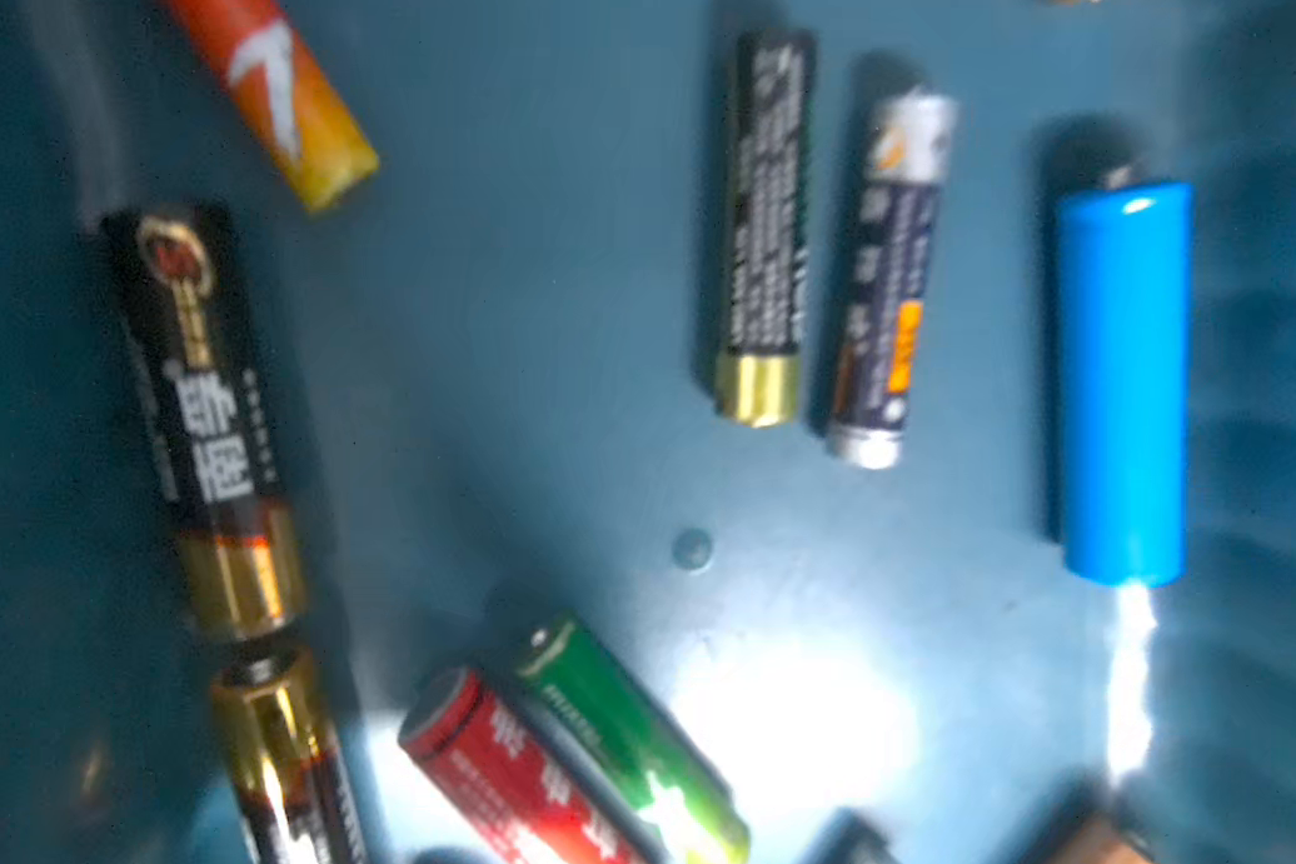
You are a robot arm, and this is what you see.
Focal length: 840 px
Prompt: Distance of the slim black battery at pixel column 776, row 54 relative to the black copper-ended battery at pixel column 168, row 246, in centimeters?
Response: 7.2 centimeters

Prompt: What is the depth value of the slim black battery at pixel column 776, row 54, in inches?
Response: 3.8 inches

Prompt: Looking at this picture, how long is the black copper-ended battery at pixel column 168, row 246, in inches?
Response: 1.9 inches

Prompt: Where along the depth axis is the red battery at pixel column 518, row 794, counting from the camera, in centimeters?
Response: 10.8 centimeters

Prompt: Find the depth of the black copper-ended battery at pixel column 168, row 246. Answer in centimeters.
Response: 9.5 centimeters

